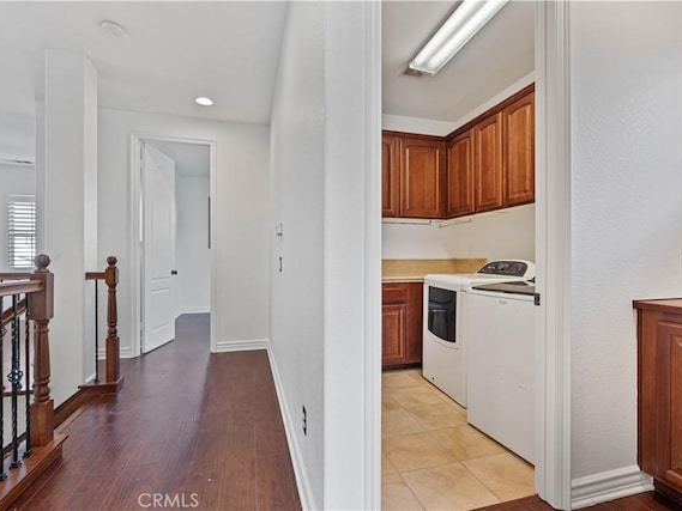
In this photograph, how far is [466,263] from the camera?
11.5ft

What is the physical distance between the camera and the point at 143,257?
12.5ft

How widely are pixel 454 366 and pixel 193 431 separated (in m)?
1.83

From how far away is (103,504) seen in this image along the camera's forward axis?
1.52 meters

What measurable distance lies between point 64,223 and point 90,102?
101cm

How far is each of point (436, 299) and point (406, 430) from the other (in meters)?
1.08

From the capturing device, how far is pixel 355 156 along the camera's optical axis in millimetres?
1089

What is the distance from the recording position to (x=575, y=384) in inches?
57.5

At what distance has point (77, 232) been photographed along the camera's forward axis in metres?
2.74

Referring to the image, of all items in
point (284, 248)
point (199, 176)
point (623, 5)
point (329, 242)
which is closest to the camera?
point (329, 242)

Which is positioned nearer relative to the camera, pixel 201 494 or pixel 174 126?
pixel 201 494

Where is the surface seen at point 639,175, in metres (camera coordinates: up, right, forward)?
(0.37, 1.37, 1.55)

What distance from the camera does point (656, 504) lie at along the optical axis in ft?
4.81

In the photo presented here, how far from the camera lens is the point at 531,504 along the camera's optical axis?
1.47m

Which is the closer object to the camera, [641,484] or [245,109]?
[641,484]

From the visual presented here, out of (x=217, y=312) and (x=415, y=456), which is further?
(x=217, y=312)

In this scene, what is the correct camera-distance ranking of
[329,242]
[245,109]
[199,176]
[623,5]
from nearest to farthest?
[329,242] < [623,5] < [245,109] < [199,176]

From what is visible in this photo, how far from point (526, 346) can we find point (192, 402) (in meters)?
2.28

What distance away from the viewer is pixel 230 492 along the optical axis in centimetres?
158

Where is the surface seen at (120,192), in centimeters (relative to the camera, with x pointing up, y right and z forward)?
(65, -225, 361)

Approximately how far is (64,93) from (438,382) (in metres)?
3.72

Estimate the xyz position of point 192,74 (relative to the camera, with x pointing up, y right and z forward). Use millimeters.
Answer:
(1527, -1252, 2961)

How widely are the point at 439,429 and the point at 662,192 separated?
1763mm
